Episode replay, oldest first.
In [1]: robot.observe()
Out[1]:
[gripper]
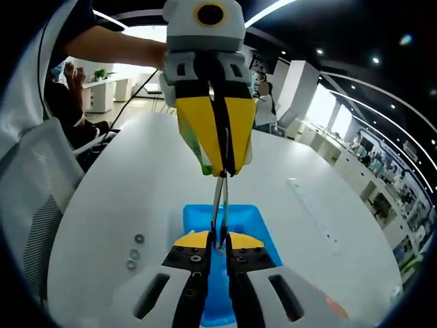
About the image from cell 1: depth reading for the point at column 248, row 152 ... 8 centimetres
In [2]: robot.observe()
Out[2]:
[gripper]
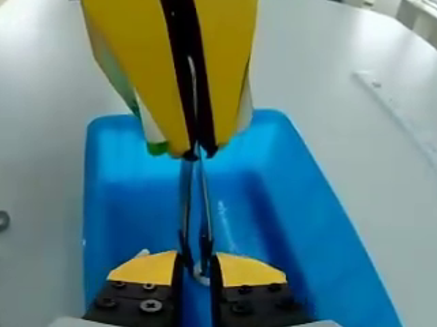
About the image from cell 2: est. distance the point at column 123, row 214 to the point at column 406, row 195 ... 23 centimetres
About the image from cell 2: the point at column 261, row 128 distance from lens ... 18 centimetres
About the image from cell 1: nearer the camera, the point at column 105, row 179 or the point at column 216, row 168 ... the point at column 216, row 168
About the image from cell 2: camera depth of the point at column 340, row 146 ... 25 centimetres
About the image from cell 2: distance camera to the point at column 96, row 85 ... 25 centimetres
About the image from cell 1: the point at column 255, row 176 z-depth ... 40 centimetres
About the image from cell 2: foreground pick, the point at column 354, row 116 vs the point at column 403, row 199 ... the point at column 403, row 199
